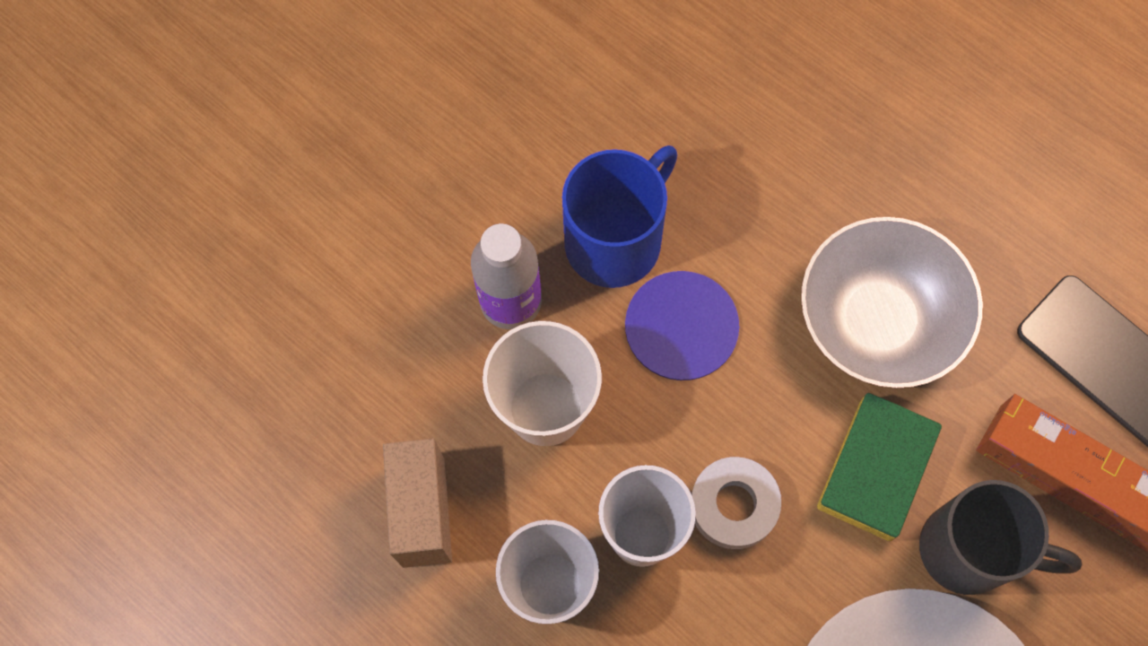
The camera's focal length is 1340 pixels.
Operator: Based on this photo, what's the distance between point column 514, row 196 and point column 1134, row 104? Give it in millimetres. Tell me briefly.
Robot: About 549 mm apart.
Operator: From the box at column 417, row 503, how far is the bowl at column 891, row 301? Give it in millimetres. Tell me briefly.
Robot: Close to 427 mm.
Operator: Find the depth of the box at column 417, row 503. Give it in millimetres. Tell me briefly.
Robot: Looks like 998 mm.
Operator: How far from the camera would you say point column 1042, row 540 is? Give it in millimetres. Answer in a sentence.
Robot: That's 975 mm.
